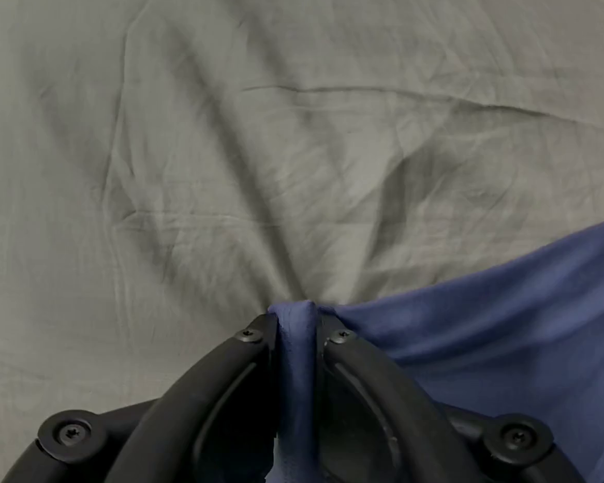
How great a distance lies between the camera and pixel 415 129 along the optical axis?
102 mm

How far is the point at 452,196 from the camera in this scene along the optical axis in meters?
0.10

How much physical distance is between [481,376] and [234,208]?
0.12m

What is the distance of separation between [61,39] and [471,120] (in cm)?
21.7

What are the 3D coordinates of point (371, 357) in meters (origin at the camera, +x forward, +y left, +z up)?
(0.081, -0.020, -0.034)

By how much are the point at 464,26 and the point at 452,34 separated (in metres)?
0.01

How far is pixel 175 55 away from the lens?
3.94 inches

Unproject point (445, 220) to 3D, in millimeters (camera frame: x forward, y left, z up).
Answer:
(98, -51, 6)

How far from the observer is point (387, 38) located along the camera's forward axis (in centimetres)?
10.7

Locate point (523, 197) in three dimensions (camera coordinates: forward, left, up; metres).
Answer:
(0.101, -0.093, 0.014)

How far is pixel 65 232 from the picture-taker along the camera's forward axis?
89mm

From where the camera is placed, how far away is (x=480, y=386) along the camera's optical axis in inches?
4.19

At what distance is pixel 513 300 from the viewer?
0.333 feet

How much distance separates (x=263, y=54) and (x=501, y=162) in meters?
0.11

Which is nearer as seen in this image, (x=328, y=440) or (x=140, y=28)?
(x=328, y=440)

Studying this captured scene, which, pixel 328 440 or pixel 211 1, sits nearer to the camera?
pixel 328 440

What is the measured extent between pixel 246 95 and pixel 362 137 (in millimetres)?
46

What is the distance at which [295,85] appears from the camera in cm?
10.1

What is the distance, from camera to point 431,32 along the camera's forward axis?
11.0 cm

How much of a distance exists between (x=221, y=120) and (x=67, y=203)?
69 millimetres
